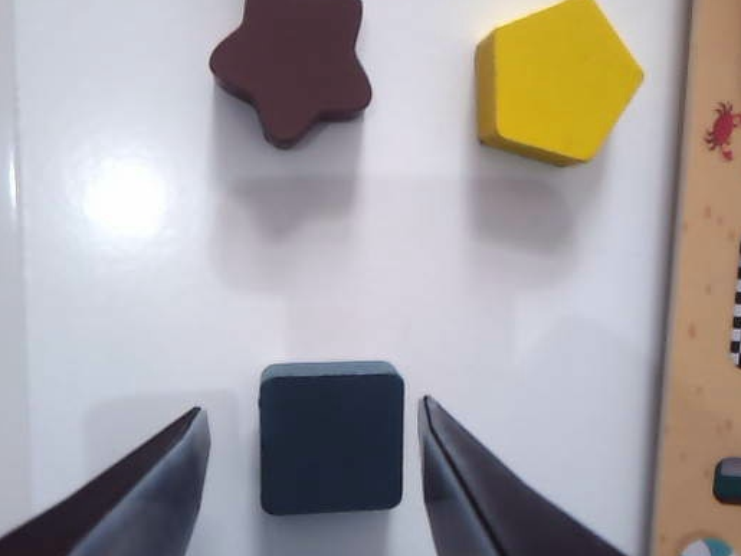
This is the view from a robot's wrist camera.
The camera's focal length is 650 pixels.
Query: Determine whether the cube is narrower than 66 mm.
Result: yes
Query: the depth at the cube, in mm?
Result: Maybe 151 mm.
